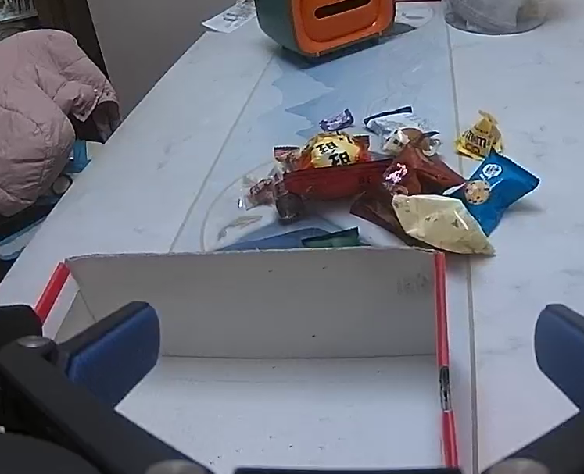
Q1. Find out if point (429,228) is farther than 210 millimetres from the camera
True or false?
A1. True

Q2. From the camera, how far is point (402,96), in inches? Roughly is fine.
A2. 30 inches

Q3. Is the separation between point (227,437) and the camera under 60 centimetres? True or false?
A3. True

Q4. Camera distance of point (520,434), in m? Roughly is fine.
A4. 0.37 metres

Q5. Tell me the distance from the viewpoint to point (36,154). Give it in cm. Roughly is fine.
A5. 110 centimetres

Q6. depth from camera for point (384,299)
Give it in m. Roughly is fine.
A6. 0.40 metres

